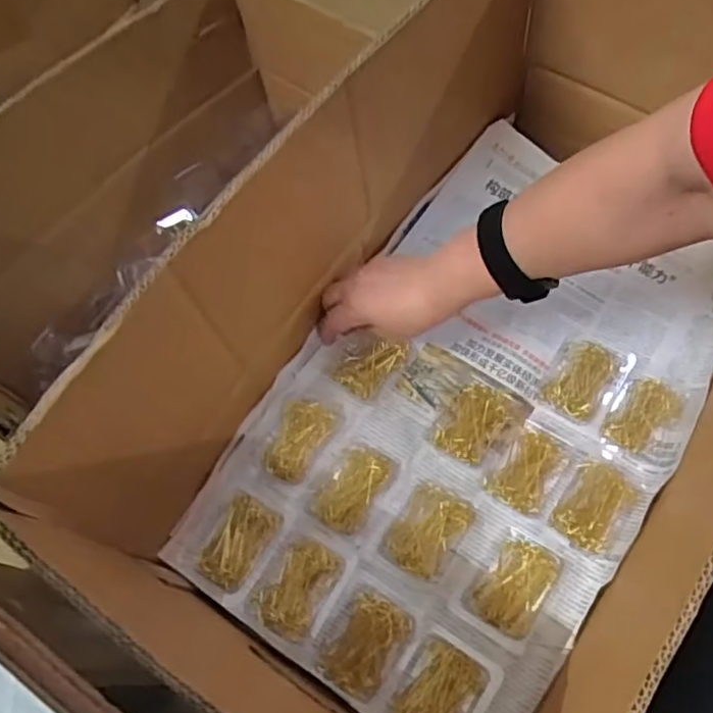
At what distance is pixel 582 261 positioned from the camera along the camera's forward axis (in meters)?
0.395

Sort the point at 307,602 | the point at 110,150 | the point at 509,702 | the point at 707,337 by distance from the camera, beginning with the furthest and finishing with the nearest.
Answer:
the point at 110,150
the point at 707,337
the point at 307,602
the point at 509,702

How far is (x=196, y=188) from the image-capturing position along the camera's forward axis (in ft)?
3.536

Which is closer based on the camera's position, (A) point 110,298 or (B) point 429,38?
(B) point 429,38

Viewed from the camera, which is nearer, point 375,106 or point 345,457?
point 375,106

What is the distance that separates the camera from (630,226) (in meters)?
0.354

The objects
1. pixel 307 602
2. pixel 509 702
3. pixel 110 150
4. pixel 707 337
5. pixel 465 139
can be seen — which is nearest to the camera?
pixel 509 702

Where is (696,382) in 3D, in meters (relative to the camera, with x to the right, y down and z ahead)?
(0.319, 0.024, 0.557)

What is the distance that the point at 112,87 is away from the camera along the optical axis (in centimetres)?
92.3

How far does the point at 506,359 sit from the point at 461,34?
29.4cm

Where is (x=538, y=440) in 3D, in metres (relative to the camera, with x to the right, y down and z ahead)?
(0.161, 0.074, 0.538)

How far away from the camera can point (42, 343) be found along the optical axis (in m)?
0.956

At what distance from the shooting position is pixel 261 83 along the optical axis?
1.094 metres

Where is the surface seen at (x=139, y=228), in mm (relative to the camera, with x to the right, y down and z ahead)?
(-328, -194, 1041)

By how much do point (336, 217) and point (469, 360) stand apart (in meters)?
0.183

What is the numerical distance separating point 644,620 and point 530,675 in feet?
0.359

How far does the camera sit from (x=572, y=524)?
501 millimetres

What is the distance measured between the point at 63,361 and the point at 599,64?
81.4cm

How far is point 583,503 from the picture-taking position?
1.703ft

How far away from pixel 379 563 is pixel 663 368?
0.318m

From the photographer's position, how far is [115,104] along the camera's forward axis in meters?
0.941

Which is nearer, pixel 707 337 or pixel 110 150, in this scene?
pixel 707 337

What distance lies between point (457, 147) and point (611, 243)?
0.383 metres
